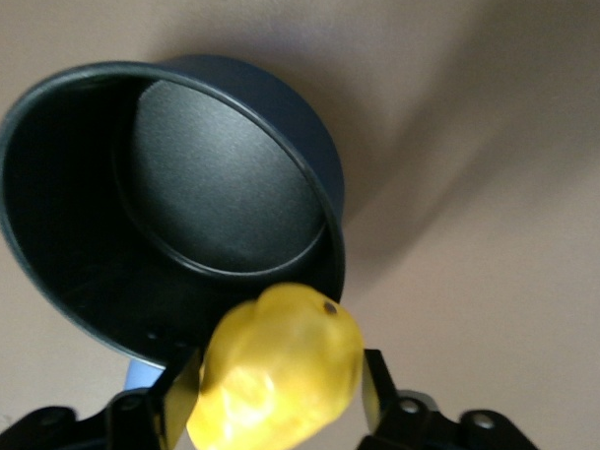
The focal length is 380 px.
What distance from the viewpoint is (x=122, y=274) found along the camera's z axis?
0.249m

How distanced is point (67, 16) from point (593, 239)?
0.338 meters

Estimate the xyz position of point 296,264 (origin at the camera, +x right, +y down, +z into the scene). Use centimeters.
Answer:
(-0.3, 2.7, 26.6)

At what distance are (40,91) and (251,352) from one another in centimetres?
13.0

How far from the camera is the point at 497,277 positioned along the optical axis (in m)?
0.250

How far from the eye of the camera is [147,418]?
0.351ft

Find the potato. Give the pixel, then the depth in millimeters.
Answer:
(276, 372), 135 millimeters

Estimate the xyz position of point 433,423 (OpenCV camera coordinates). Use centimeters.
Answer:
(3.8, 5.6, 10.6)

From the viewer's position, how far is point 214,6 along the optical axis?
204 mm

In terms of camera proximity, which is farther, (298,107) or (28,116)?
(298,107)

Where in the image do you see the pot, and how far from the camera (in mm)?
[236,175], 243 mm

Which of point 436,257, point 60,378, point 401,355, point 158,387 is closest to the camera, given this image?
point 158,387

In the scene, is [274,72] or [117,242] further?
[117,242]

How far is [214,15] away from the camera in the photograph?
20.6 cm

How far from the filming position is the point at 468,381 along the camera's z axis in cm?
30.0

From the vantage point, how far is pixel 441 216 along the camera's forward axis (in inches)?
9.31

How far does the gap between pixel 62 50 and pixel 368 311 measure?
0.867 ft

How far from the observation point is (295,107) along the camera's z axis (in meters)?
0.192

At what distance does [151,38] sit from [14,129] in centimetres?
9.4
